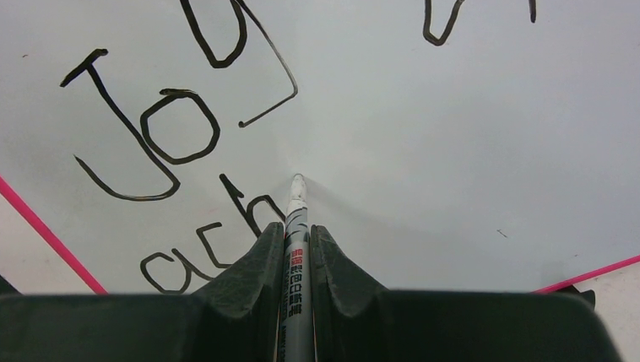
[INFO] depth order the whiteboard at (438, 154) vs the marker at (297, 207) - farther: the whiteboard
[INFO] real distance the whiteboard at (438, 154) to pixel (244, 83): 11 cm
[INFO] depth at pixel (437, 241): 23 cm
[INFO] pixel (163, 209) distance from lens: 18 cm
[INFO] spatial distance the marker at (297, 207) to pixel (163, 209): 8 cm
[INFO] distance from camera to pixel (547, 96): 19 cm
